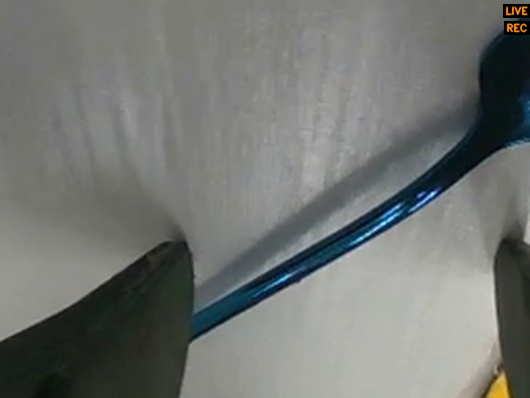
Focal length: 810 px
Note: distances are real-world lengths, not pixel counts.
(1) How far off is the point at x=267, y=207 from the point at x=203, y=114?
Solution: Approximately 23 millimetres.
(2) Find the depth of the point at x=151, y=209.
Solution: Around 140 millimetres.
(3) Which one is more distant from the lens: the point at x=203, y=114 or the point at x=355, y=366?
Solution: My answer is the point at x=355, y=366.
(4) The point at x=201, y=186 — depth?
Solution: Looks like 133 millimetres.
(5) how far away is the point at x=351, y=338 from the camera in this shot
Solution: I'd say 169 millimetres.
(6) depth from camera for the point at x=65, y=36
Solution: It's 110 millimetres away.
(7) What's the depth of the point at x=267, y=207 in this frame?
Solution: It's about 136 millimetres away.
